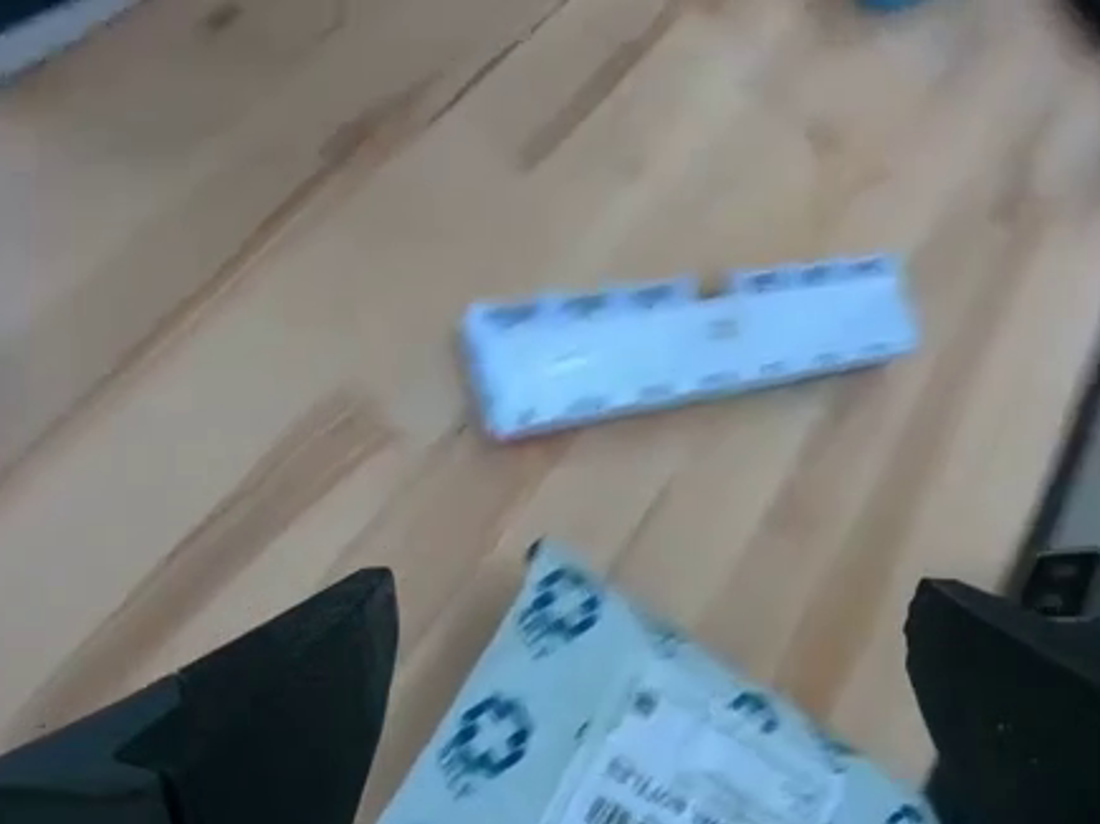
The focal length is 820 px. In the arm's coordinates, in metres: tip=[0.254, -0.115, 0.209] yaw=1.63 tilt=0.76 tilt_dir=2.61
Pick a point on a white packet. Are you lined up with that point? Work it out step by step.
White packet: at (648, 769)
Spot straight below the gripper: (330, 653)
Error right in the picture ~ 0.103 m
Error up in the picture ~ -0.039 m
Picture right, in the arm's axes = (cos(yaw), sin(yaw)) = (cos(1.63), sin(1.63)) = (-0.059, 0.998)
Picture up, in the arm's axes = (-sin(yaw), cos(yaw)) = (-0.998, -0.059)
Move = error right * picture right + error up * picture up = 0.103 * (-0.059, 0.998) + (-0.039) * (-0.998, -0.059) = (0.033, 0.105) m
Goal = tip + move = (0.254, -0.115) + (0.033, 0.105) = (0.287, -0.010) m
Distance to move = sqrt(0.033**2 + 0.105**2) = 0.110 m
Lined up (within 0.02 m)? 0.110 >= 0.02, so no
